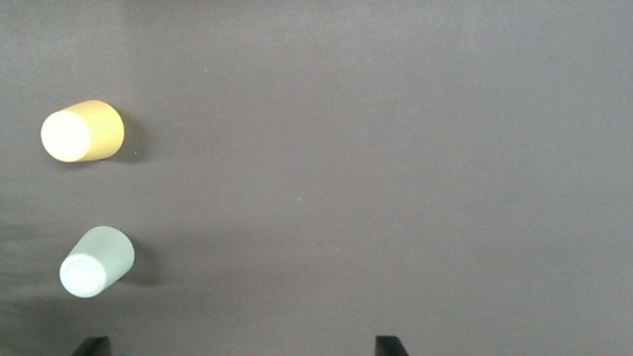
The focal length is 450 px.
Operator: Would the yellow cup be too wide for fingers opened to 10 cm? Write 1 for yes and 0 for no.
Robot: 0
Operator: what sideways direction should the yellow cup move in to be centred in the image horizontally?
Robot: right
